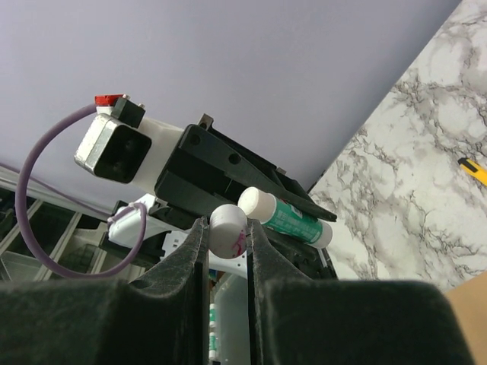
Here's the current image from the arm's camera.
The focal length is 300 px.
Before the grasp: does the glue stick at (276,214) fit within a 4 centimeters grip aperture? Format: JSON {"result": true}
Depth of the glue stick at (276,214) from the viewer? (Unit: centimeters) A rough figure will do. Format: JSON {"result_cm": 18}
